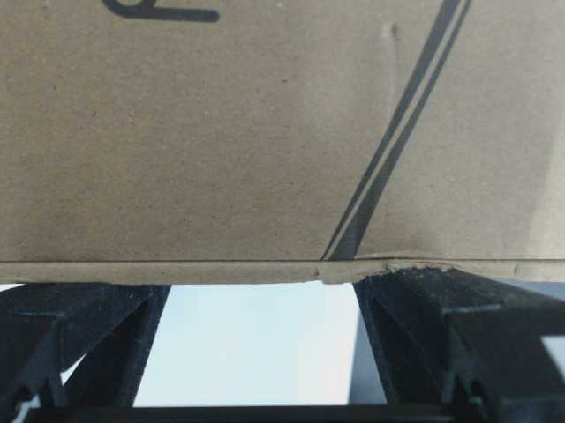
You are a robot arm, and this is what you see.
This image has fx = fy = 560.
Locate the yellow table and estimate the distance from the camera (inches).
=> I don't see the yellow table anywhere in the frame.
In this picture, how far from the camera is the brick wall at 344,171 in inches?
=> I can't spot any brick wall.
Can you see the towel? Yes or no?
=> No.
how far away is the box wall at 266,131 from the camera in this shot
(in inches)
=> 4.2 inches.
